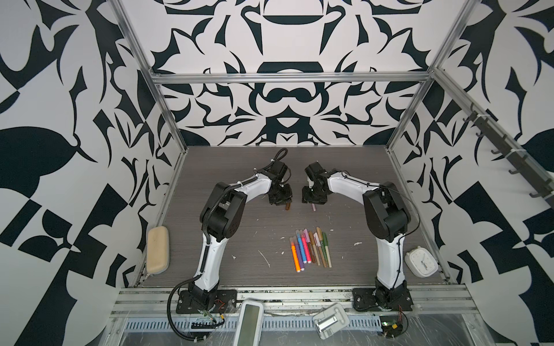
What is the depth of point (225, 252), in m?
0.640
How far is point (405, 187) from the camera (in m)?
1.120
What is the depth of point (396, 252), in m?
0.591
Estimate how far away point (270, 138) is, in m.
1.234
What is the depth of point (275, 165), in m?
0.848
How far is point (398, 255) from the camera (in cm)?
59.8
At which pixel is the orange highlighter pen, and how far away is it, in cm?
(295, 257), 84.1 cm
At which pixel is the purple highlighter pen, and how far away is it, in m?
(299, 257), 0.840 m
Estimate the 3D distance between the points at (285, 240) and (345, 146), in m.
0.657
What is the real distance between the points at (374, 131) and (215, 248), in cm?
102.5
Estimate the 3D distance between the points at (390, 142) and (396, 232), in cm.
81.7
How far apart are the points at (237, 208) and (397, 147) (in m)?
1.043
